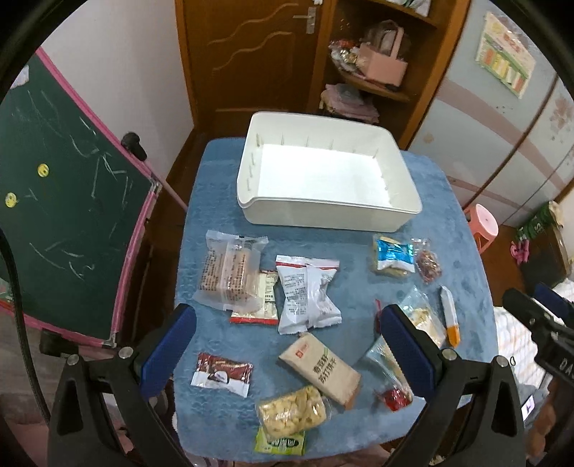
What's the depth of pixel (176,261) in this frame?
approximately 1.042m
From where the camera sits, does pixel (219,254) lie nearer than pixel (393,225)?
yes
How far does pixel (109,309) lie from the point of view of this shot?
approximately 0.401m
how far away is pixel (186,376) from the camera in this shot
approximately 0.265m
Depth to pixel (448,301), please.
approximately 0.311m
